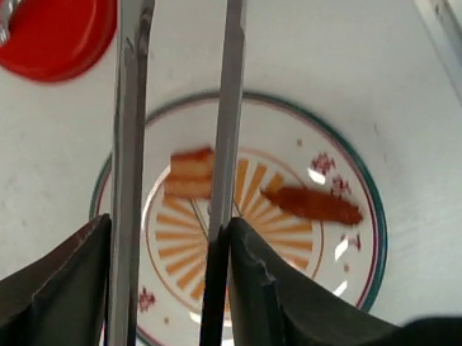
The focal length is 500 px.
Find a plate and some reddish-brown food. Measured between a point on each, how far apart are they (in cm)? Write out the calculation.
Plate: pixel (287, 146), depth ≈ 33.0 cm
Reddish-brown food: pixel (310, 203), depth ≈ 32.4 cm
Offset in the image plane ≈ 4.0 cm
Depth offset = 33.0 − 32.4 = 0.6 cm
Distance = √(offset in the image plane² + depth offset²) = √(4.0² + 0.6²) = 4.0 cm
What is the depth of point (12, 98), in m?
0.38
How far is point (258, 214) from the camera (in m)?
0.34
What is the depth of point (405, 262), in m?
0.33
